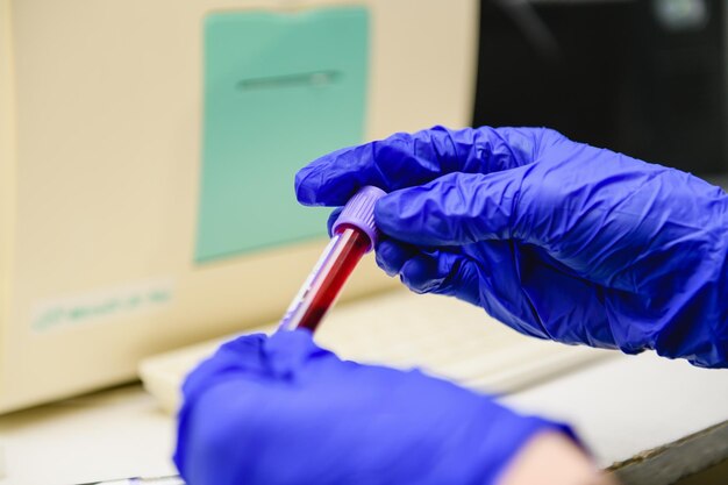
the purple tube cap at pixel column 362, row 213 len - 0.03 meters
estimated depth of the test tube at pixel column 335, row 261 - 0.60 meters
